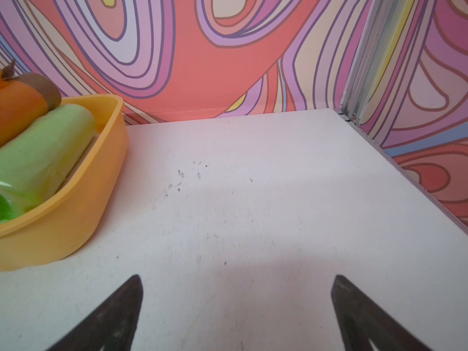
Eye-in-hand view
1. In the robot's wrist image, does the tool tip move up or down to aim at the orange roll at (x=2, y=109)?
Up
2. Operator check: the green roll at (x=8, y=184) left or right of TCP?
Left
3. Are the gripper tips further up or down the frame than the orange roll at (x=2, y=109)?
Down
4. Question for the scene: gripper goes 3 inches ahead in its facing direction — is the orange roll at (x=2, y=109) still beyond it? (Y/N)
Y
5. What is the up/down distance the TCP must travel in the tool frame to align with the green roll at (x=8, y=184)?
0.6 inches up
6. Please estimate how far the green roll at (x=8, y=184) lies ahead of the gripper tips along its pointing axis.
2.6 inches
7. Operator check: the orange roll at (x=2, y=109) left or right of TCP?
Left
